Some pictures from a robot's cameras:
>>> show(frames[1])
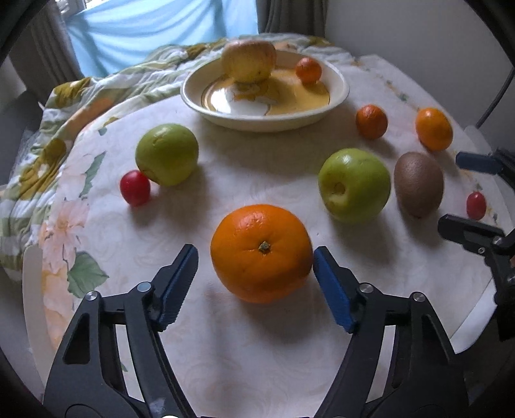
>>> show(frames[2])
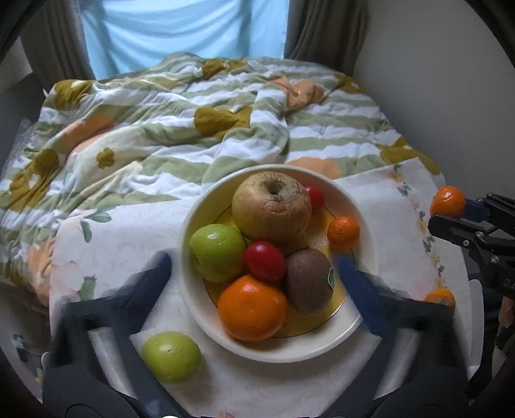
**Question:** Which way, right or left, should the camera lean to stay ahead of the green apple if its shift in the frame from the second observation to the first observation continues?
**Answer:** right

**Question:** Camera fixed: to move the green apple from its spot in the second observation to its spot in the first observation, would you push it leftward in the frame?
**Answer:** no

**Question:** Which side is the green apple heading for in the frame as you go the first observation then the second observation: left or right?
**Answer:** left

